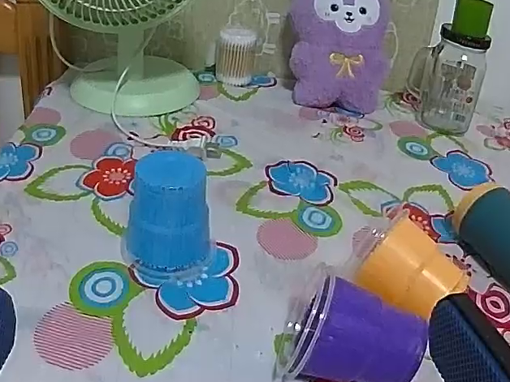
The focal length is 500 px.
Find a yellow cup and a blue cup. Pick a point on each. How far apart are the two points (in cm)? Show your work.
Yellow cup: at (405, 269), depth ≈ 32.5 cm
Blue cup: at (166, 237), depth ≈ 36.0 cm
Offset across the image ≈ 17.0 cm
Depth offset = 36.0 − 32.5 = 3.5 cm
Straight-line distance = √(offset across the image² + depth offset²) = √(17.0² + 3.5²) = 17.4 cm
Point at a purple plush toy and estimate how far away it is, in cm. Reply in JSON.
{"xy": [337, 6], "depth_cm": 63.4}
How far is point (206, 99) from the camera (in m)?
0.67
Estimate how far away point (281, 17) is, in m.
0.72
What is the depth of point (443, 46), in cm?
60.9
